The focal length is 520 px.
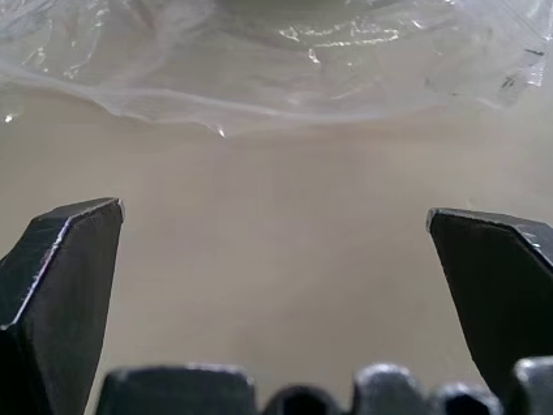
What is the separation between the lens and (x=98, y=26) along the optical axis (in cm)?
21.1

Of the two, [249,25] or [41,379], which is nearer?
[41,379]

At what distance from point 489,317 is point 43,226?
0.071 metres

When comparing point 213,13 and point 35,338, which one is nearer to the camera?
point 35,338

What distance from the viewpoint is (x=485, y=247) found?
84mm

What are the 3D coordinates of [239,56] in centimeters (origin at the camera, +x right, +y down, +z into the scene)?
(-1.4, -5.8, 19.5)

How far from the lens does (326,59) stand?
183 mm

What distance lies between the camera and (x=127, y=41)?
208mm

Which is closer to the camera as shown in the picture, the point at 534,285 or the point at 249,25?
the point at 534,285

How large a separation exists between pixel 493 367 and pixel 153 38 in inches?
6.99

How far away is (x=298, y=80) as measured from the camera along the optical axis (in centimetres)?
18.3

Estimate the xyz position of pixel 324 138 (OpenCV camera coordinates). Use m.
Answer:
(0.015, -0.022, 0.168)

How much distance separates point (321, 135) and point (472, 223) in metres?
0.087

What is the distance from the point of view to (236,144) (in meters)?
0.173

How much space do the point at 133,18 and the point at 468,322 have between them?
18.1 centimetres

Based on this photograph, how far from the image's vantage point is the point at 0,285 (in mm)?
61

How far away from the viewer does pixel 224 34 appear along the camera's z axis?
0.659ft
